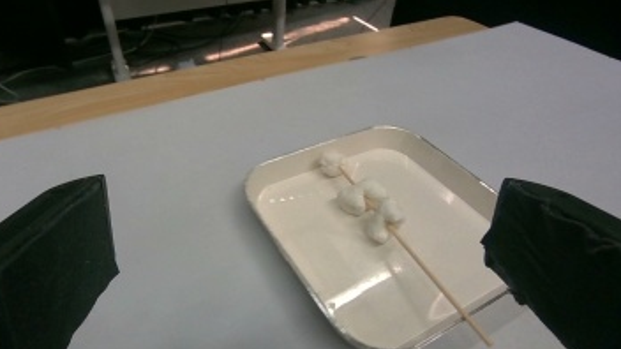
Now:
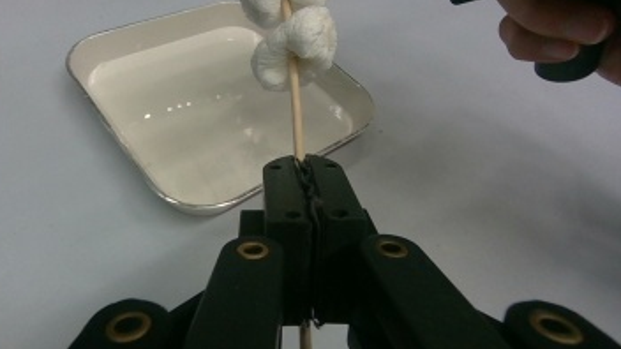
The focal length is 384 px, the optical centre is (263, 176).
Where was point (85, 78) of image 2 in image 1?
[256, 201]
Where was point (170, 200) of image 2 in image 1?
[351, 339]
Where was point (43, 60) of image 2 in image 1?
[217, 181]
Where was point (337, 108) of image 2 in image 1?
hidden
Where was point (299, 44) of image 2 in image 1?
moved
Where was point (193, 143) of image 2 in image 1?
[359, 272]
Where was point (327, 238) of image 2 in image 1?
moved
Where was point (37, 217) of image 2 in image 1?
[221, 340]
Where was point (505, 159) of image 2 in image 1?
out of view
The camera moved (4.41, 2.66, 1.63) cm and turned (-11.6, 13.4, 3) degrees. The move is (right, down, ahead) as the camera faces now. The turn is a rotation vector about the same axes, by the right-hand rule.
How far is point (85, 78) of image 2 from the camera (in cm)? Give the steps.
Same point in image 1: (256, 201)
Lens distortion: small
Corrected for the turn = (256, 201) rotated by (11.6, -13.4, -3) degrees = (163, 125)
Shift in x = 163 − 85 = 78 px
Pixels from centre = 163 − 263 = -100 px
Depth = (focal length × move right − pixels from centre × move ahead) ÷ shift = (384 × 4.41 − (-100) × 1.63) ÷ 78 = (1693.44 − (-163)) ÷ 78 = 1856.44 ÷ 78 = 23.8 cm
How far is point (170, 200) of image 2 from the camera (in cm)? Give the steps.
Same point in image 1: (351, 339)
Lens distortion: small
Corrected for the turn = (351, 339) rotated by (11.6, -13.4, -3) degrees = (263, 248)
Shift in x = 263 − 170 = 93 px
Pixels from centre = 263 − 263 = 0 px
Depth = (focal length × move right − pixels from centre × move ahead) ÷ shift = (384 × 4.41 − 0 × 1.63) ÷ 93 = (1693.44 − 0) ÷ 93 = 1693.44 ÷ 93 = 18.2 cm
